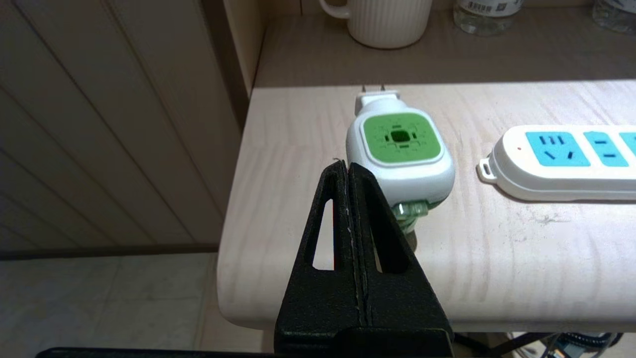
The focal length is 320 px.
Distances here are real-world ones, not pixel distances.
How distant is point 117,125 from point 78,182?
0.256 meters

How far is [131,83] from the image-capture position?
53.0 cm

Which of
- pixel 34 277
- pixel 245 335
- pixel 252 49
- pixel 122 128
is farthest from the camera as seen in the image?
pixel 34 277

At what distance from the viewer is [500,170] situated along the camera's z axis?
23.2 centimetres

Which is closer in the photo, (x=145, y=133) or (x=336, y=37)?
(x=336, y=37)

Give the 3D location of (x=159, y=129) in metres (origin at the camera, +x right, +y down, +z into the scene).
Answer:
(-0.307, -0.101, 0.617)

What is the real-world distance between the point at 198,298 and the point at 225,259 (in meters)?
0.849

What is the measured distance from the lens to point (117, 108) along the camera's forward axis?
57.2 cm

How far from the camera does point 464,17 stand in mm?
359

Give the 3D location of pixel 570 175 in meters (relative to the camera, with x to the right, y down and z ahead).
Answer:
(0.166, -0.004, 0.212)

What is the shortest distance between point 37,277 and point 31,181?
477mm

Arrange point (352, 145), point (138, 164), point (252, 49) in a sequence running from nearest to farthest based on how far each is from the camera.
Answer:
point (352, 145), point (252, 49), point (138, 164)

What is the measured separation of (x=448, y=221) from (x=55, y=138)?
0.745 meters

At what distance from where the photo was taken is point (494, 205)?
0.232 m

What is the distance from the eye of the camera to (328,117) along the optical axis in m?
0.294

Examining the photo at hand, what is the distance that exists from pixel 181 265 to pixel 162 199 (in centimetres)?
29.8

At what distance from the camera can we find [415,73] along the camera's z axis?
1.077 ft

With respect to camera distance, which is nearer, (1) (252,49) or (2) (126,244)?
(1) (252,49)

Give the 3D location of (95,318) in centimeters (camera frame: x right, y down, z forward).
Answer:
(-66.3, 40.6, 94.3)

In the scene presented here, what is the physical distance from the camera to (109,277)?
100.8 centimetres

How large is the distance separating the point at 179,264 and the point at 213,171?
452 millimetres

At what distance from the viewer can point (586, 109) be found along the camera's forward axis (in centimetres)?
28.7

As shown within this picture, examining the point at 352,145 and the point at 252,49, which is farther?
the point at 252,49
